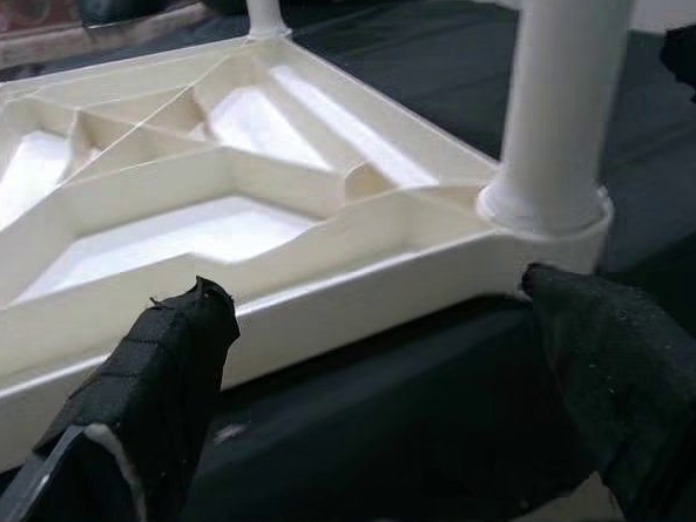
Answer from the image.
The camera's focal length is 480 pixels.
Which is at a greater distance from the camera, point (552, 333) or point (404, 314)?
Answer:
Point (404, 314) is further away.
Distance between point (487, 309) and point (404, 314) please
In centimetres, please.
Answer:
Around 3.7 cm.
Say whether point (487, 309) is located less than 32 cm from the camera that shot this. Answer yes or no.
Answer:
yes
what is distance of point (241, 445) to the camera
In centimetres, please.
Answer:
Approximately 17.0 cm.
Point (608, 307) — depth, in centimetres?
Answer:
That's 7.8 cm.
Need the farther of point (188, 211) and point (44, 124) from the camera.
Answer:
I think point (44, 124).
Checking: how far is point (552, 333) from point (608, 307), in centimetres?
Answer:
1.8 cm
